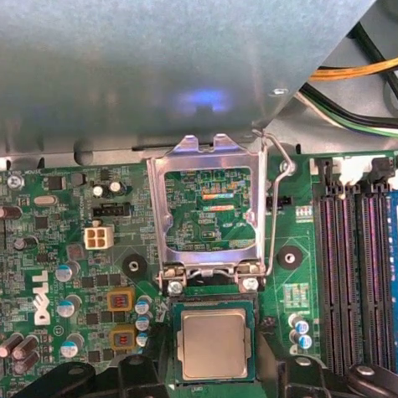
Estimate how far the cpu located at (214, 347) lies from the hinged metal load plate located at (161, 215) in the physical scene. (in cm) Format: JSON
Answer: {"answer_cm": 6.6}
Does the hinged metal load plate located at (161, 215) lie beyond 7 centimetres of the camera? Format: JSON
Answer: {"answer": true}
4 centimetres: is point (81, 92) farther than that from the camera? Format: JSON
Answer: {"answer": true}
Estimate how far point (273, 293) lies from point (375, 229) in the physical scene. (in cm) Format: JSON
Answer: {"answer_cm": 5.6}
What is the depth value of the cpu located at (214, 347)? (in cm) Format: JSON
Answer: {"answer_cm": 15.1}
Point (359, 187) is how far from the camera? (in cm) Format: JSON
Answer: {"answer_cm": 15.0}
Any idea how far point (359, 187) is from point (81, 92)? (in cm) Format: JSON
Answer: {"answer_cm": 12.3}
